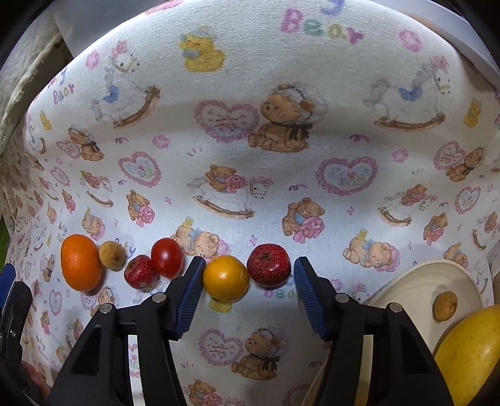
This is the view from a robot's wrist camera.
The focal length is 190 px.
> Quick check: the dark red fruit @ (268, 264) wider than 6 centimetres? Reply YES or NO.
NO
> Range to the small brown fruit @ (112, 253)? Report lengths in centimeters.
12.1
